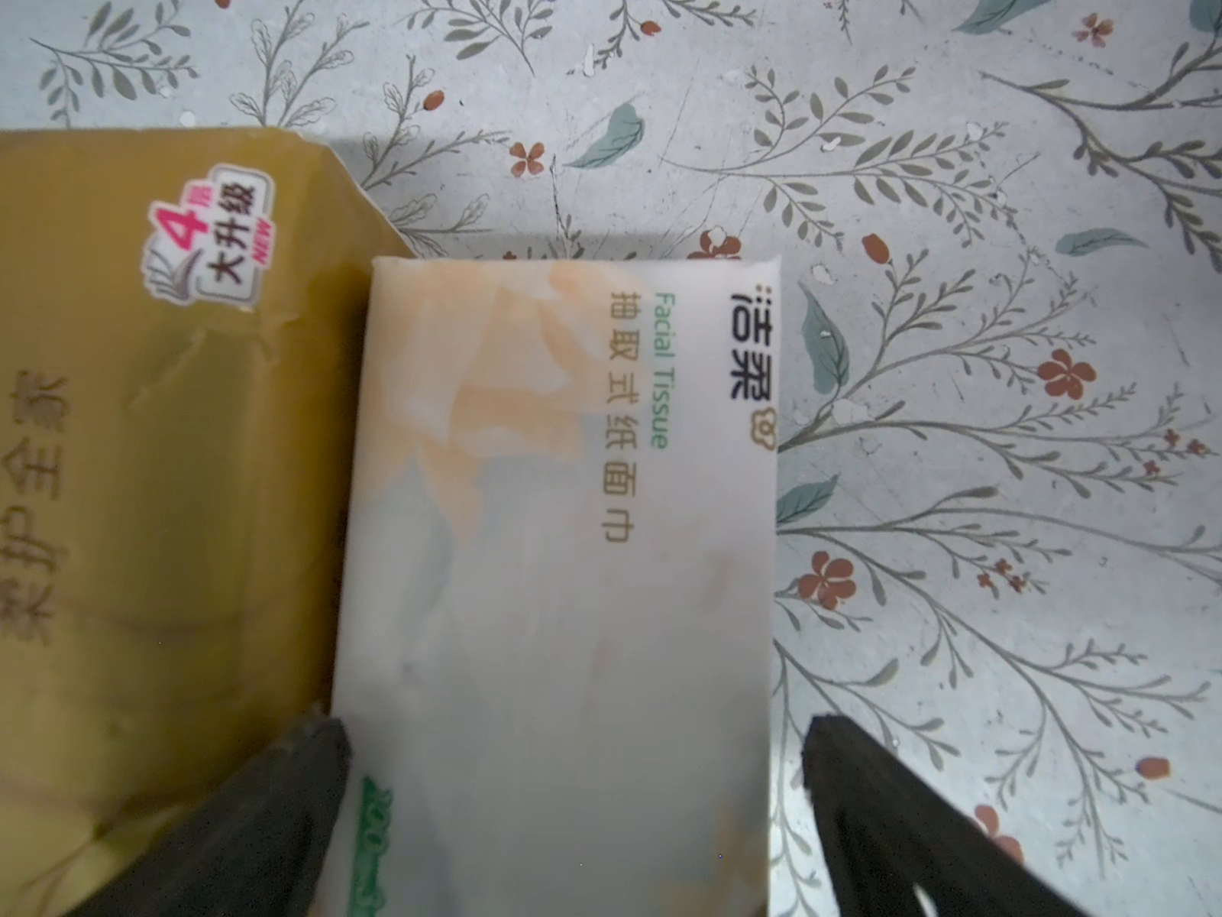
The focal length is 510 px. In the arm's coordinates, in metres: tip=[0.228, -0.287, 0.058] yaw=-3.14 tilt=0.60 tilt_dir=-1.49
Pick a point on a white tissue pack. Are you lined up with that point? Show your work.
White tissue pack: pixel (557, 557)
Where the gripper would land if lowered straight down: (588, 744)
Offset right in the picture ≈ -0.005 m
Offset up in the picture ≈ 0.033 m
Picture right, in the arm's axes = (cos(yaw), sin(yaw)) = (cos(-3.14), sin(-3.14)) = (-1.000, -0.002)
Picture up, in the arm's axes = (-sin(yaw), cos(yaw)) = (0.002, -1.000)
Move = offset right × picture right + offset up × picture up = -0.005 × (-1.000, -0.002) + 0.033 × (0.002, -1.000) = (0.005, -0.033) m
New position = tip + move = (0.228, -0.287) + (0.005, -0.033) = (0.233, -0.320) m
Length of the move = √(0.005² + (-0.033)²) = 0.033 m
Lined up (within 0.02 m)? 0.033 ≥ 0.02, so no
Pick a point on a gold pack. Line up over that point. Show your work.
Gold pack: pixel (127, 477)
Where the gripper would land if lowered straight down: (588, 744)
Offset right in the picture ≈ -0.073 m
Offset up in the picture ≈ 0.046 m
Picture right, in the arm's axes = (cos(yaw), sin(yaw)) = (cos(-3.14), sin(-3.14)) = (-1.000, -0.002)
Picture up, in the arm's axes = (-sin(yaw), cos(yaw)) = (0.002, -1.000)
Move = offset right × picture right + offset up × picture up = -0.073 × (-1.000, -0.002) + 0.046 × (0.002, -1.000) = (0.073, -0.046) m
New position = tip + move = (0.228, -0.287) + (0.073, -0.046) = (0.301, -0.333) m
Length of the move = √(0.073² + (-0.046)²) = 0.086 m
Already lined up (within 0.02 m)? 0.086 ≥ 0.02, so no
